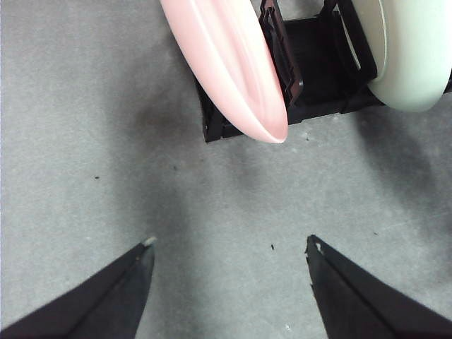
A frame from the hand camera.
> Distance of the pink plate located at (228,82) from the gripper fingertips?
102 millimetres
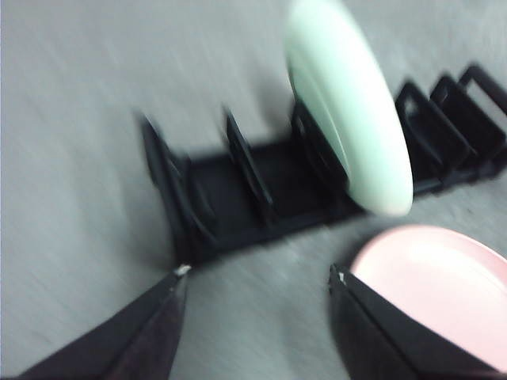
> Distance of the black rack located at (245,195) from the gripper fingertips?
248 millimetres
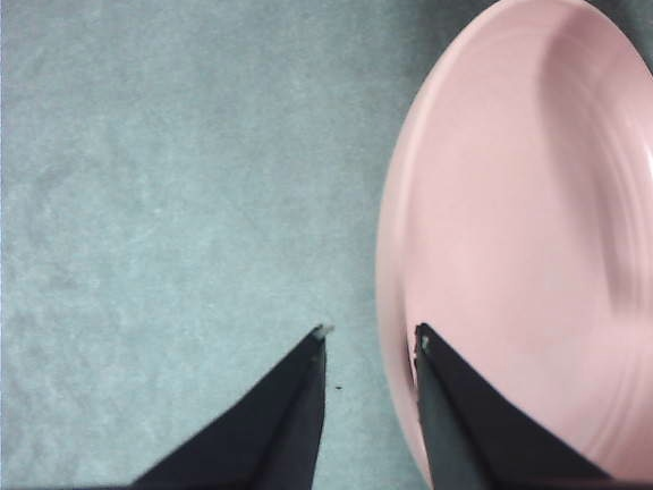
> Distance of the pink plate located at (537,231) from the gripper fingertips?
111 millimetres
